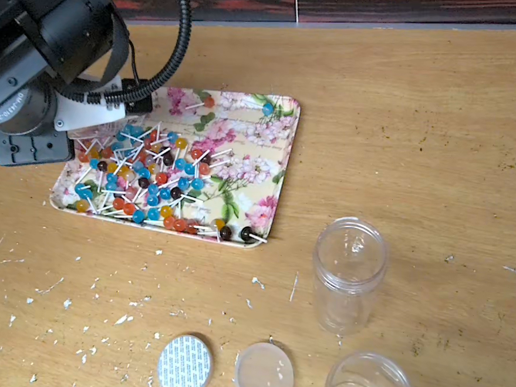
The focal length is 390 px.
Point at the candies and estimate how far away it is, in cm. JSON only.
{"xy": [146, 179], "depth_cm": 51.1}
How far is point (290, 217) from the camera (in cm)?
44.5
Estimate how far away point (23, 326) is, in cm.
45.0
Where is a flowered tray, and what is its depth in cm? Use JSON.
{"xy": [278, 174], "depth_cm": 47.2}
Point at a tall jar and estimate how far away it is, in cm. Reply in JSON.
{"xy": [347, 270], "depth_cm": 29.6}
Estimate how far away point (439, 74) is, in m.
0.495
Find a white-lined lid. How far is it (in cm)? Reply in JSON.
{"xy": [185, 364], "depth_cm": 38.4}
